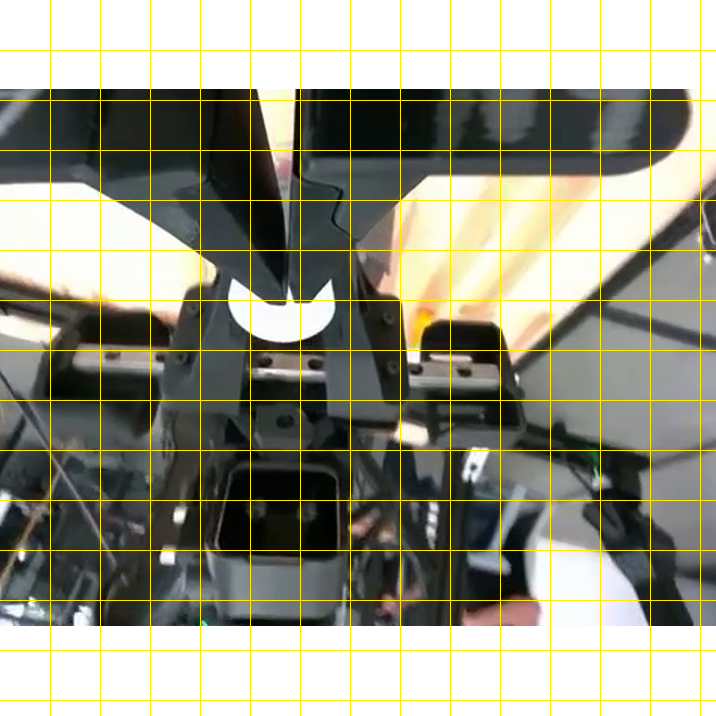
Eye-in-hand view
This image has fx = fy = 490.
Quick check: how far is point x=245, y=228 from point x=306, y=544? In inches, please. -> Straight-line distance, point x=245, y=228 to point x=306, y=544: 4.9 inches.
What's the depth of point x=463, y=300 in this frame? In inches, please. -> Point x=463, y=300 sits 19.7 inches from the camera.
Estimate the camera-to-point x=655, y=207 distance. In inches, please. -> In this image, the depth of point x=655, y=207 is roughly 14.5 inches.
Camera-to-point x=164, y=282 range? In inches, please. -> The estimated depth of point x=164, y=282 from the camera is 22.5 inches.
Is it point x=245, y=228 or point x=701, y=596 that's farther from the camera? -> Checking point x=245, y=228 against point x=701, y=596, the farther from the camera turns out to be point x=701, y=596.
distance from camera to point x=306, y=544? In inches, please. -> The z-distance from the camera to point x=306, y=544 is 6.5 inches.
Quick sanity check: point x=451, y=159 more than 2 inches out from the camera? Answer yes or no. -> no
